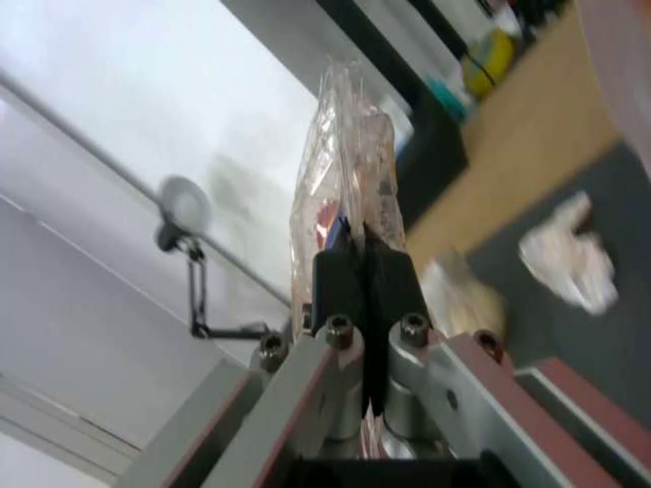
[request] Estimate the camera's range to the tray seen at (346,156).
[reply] 14.5 centimeters
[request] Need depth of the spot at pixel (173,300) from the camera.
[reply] 126.0 centimeters
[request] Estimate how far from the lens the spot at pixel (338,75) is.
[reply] 15.6 centimeters
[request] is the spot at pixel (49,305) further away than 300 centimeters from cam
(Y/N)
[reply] N
